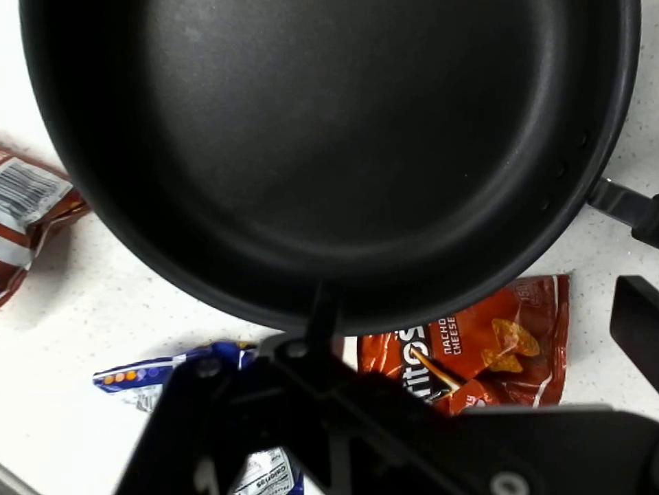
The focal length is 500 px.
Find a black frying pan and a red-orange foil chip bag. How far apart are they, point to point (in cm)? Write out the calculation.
Black frying pan: at (344, 143), depth ≈ 30.0 cm
Red-orange foil chip bag: at (481, 358), depth ≈ 30.7 cm
Difference in the image plane ≈ 15.5 cm
Depth difference = 30.7 - 30.0 = 0.7 cm
Distance = sqrt(difference in the image plane^2 + depth difference^2) = sqrt(15.5^2 + 0.7^2) = 15.5 cm
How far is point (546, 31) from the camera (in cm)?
27.8
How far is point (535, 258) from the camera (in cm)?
27.3
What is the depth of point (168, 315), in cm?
34.4
